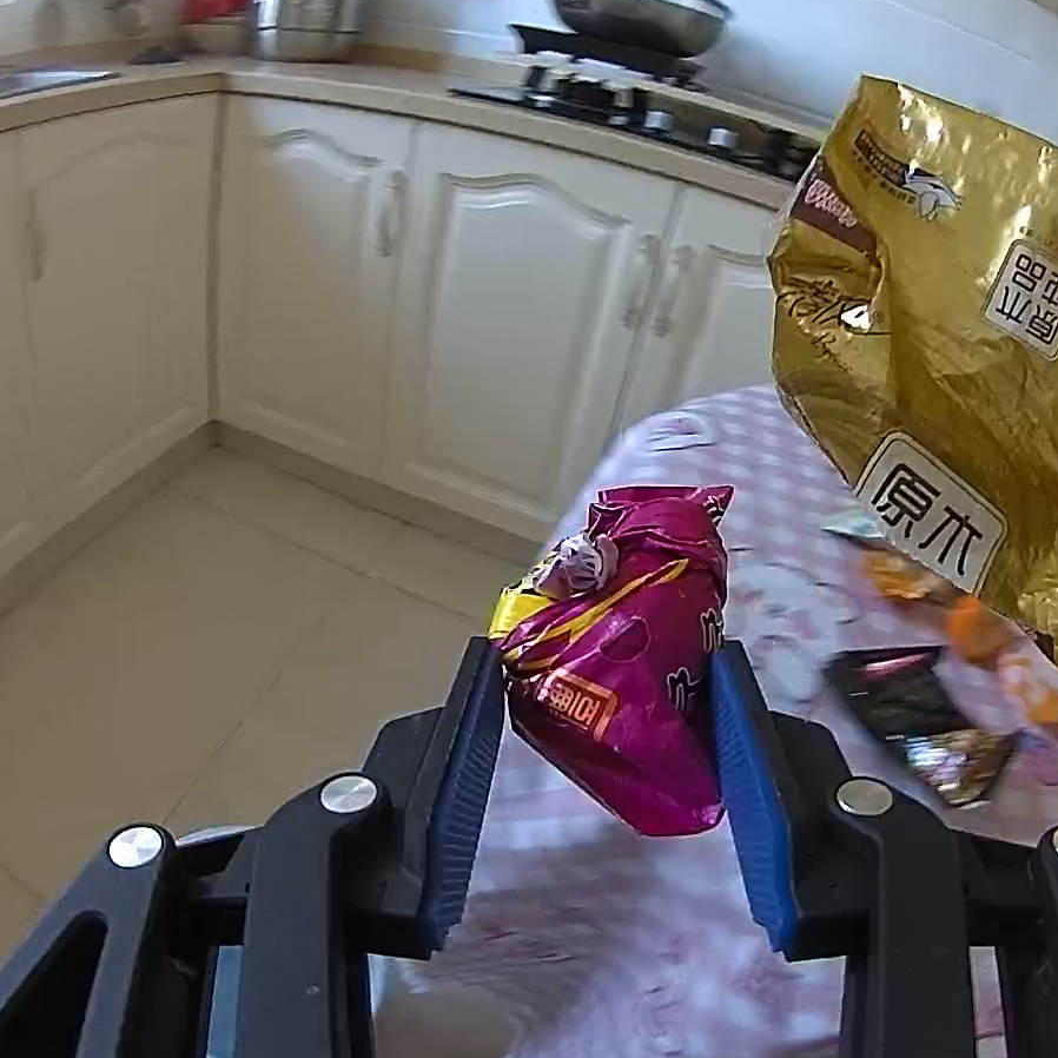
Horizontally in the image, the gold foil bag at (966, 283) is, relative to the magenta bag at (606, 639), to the right.
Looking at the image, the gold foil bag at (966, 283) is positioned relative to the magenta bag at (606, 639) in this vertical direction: up.
